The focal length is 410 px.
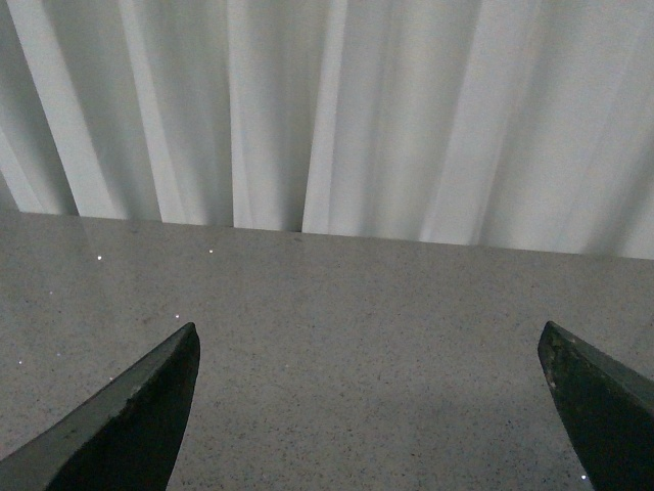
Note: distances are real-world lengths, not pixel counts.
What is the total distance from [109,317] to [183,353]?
1.613 feet

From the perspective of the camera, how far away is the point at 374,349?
0.47 meters

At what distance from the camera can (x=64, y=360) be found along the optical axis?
44.9cm

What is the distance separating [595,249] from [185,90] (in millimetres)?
706

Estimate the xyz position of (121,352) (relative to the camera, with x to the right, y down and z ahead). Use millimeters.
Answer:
(-233, 114, 460)

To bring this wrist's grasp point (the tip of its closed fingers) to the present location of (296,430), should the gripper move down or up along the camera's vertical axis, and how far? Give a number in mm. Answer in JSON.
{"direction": "down", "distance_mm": 146}

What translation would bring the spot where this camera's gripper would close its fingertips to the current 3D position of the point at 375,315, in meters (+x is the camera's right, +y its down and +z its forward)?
(0.054, 0.061, 0.423)

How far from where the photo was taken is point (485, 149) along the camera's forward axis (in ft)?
1.94

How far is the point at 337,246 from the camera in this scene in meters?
0.68

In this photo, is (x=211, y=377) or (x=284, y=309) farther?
(x=284, y=309)

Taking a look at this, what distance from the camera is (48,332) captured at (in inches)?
19.18

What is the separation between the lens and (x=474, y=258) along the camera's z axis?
0.65 m

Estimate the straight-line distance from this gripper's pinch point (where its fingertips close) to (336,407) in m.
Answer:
0.33

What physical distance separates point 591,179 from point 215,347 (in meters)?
0.58

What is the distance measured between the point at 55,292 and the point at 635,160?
0.84 m

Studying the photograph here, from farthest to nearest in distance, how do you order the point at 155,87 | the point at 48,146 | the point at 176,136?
the point at 48,146
the point at 176,136
the point at 155,87

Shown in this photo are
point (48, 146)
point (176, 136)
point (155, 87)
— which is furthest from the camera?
point (48, 146)

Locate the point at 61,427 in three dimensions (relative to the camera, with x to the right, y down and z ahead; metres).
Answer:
(-0.043, 0.028, 0.065)

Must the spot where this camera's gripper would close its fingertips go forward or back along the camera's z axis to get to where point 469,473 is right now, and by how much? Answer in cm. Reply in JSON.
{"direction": "forward", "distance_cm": 24.5}

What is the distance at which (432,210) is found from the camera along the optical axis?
0.66m

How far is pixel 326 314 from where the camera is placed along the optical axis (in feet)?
1.72

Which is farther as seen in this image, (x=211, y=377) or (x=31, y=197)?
(x=31, y=197)

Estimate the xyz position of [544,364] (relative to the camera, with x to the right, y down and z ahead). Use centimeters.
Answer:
(5.3, 2.7, 9.8)

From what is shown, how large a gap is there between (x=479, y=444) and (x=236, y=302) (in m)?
0.33

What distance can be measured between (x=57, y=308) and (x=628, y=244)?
864mm

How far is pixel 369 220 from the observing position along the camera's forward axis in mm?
701
